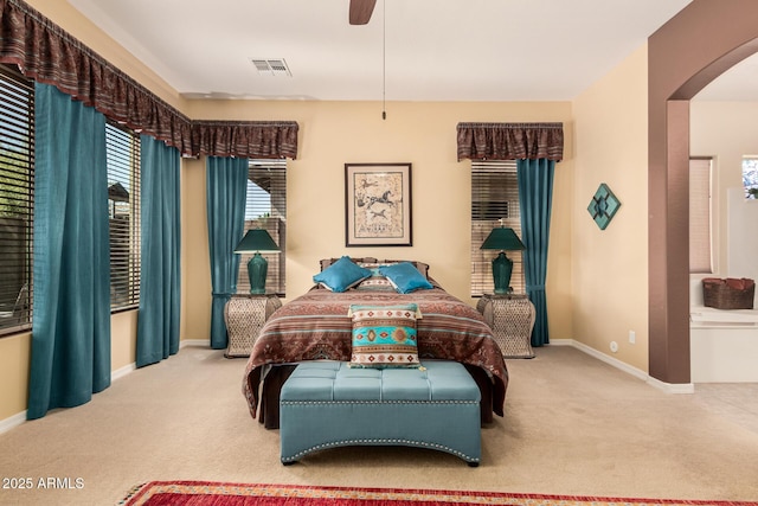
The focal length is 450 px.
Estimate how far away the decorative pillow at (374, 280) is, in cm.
461.3
